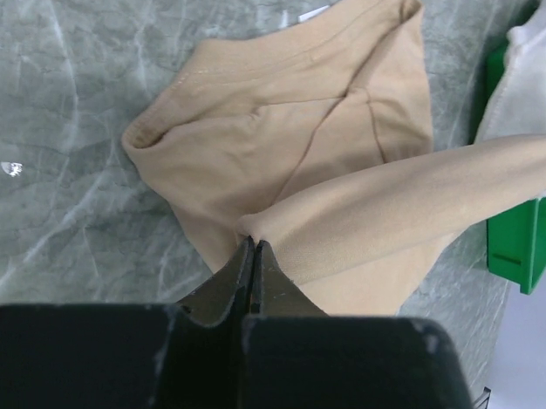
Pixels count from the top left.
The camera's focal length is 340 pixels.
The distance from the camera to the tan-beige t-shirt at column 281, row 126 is 22.3 cm.
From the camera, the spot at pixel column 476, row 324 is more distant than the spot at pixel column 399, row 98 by 31.0 cm.
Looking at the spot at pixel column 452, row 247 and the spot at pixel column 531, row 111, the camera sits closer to the spot at pixel column 531, row 111.
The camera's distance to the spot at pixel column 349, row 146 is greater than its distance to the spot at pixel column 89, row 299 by 8.3 cm.
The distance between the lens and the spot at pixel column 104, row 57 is 15.8 cm.
